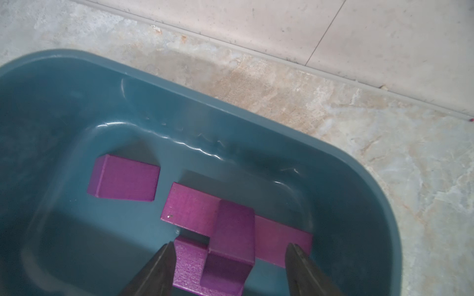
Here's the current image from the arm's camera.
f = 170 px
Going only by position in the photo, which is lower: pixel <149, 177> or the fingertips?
The fingertips are lower in the photo.

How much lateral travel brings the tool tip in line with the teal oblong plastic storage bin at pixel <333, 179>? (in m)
Close to 0.068 m right.

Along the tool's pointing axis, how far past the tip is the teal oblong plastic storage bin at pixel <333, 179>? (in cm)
Around 3.0 cm forward.

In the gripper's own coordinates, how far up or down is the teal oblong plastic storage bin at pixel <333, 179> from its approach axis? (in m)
Shift 0.024 m up.

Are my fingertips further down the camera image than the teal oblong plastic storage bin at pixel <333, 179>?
Yes.

